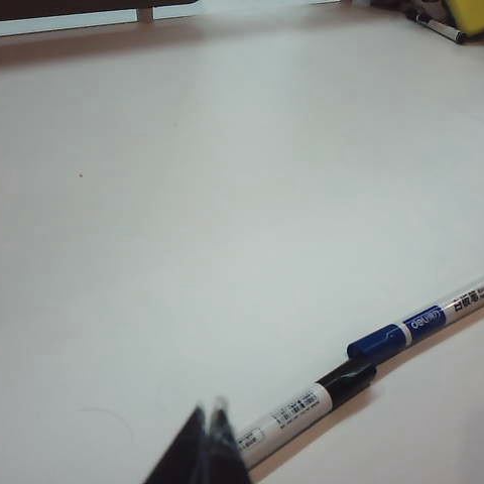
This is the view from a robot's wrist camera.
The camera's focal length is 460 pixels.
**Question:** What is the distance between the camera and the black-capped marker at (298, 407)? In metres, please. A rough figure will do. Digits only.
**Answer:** 0.22

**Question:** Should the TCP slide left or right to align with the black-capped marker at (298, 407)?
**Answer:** right

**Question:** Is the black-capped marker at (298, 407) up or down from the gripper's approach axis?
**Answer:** down

